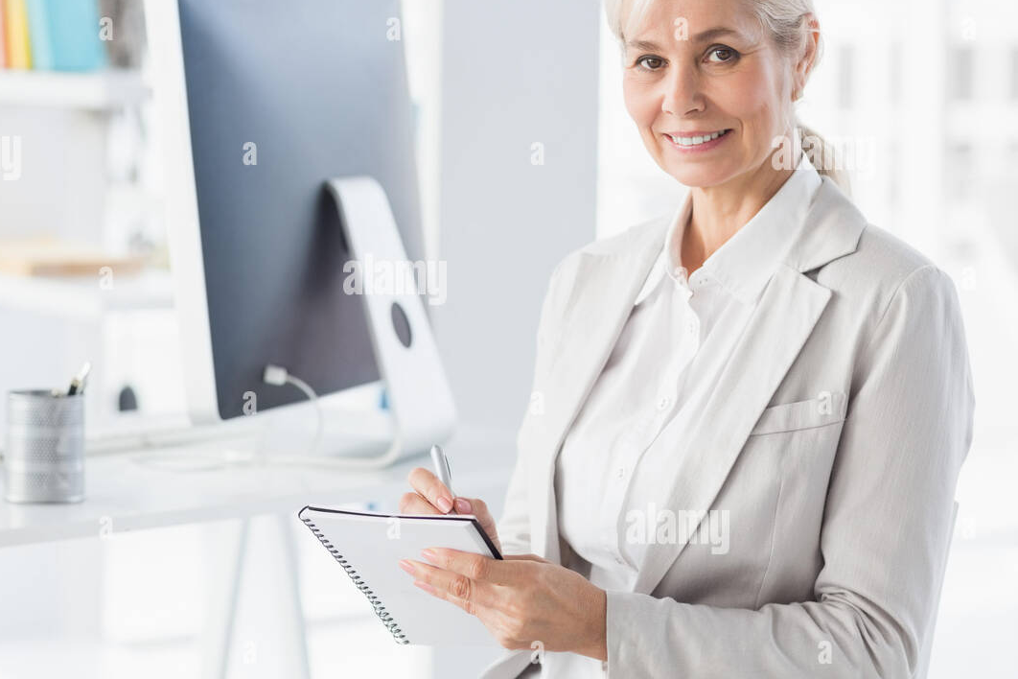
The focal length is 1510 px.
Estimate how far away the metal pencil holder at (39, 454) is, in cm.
175.5
